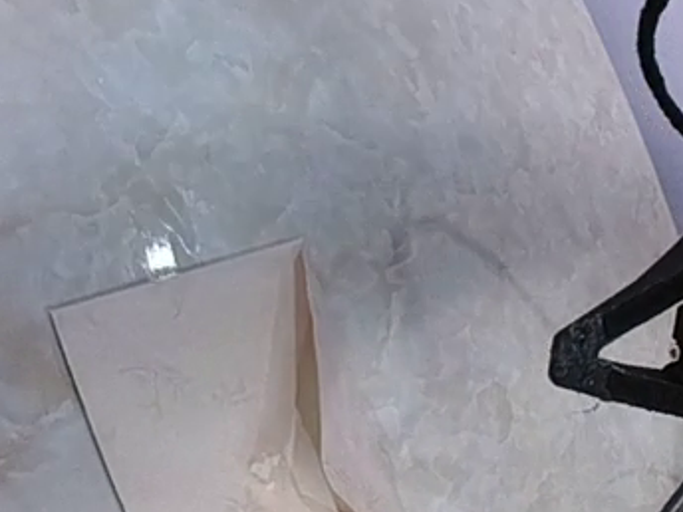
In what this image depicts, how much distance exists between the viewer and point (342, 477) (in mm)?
265

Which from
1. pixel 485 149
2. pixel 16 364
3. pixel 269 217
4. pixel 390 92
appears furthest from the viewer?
pixel 485 149

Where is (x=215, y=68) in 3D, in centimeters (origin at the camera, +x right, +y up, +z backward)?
(-5.3, 7.9, -28.5)

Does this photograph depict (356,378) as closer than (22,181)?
No

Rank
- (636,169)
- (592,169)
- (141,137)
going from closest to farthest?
(141,137), (592,169), (636,169)

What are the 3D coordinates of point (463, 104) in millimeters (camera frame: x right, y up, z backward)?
(72, 89, -402)

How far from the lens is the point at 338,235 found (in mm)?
303

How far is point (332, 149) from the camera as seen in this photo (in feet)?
1.040

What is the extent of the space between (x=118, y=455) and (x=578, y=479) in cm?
27.0

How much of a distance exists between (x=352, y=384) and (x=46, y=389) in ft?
0.413

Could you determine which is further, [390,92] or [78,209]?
[390,92]

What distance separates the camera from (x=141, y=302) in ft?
0.760

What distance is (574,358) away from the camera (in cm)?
19.0

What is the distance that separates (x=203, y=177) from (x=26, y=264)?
0.081 meters

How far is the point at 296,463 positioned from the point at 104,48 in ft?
0.569

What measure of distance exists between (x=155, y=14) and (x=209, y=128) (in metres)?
0.054

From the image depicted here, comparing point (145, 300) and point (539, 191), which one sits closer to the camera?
point (145, 300)

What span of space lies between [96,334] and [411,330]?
149mm

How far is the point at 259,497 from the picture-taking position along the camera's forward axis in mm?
238

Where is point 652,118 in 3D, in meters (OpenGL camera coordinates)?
(0.303, 0.131, -0.628)

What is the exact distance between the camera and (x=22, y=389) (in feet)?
0.647

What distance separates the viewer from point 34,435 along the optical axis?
195 mm

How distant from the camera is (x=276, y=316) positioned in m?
0.268
